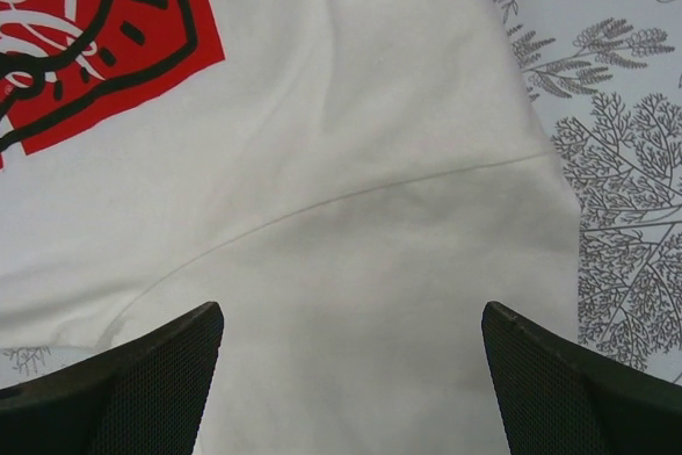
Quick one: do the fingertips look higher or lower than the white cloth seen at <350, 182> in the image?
lower
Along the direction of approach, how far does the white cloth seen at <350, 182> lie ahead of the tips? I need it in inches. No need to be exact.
3
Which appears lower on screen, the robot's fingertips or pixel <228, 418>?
pixel <228, 418>
